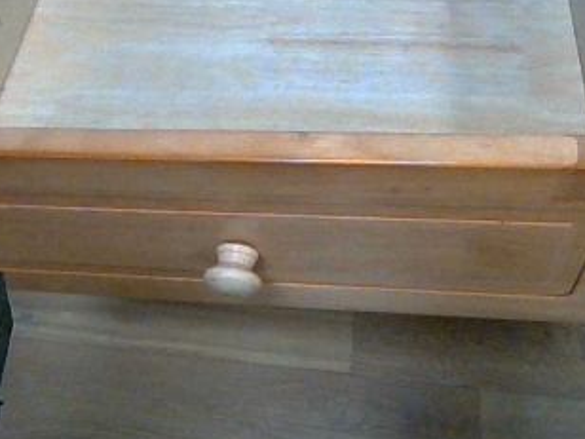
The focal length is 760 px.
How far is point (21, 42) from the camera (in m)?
0.49
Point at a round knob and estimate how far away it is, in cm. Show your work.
Location: (234, 267)
Endpoints: (231, 294), (236, 243)
Apparent span = √((236 - 231)² + (294 - 243)²) = 51 px
Physical span ≈ 2.2 cm
Distance = focal length × physical span / apparent span = 760 × 2.2 / 51 = 32.8 cm
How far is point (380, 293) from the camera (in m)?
0.36
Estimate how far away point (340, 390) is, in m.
0.63
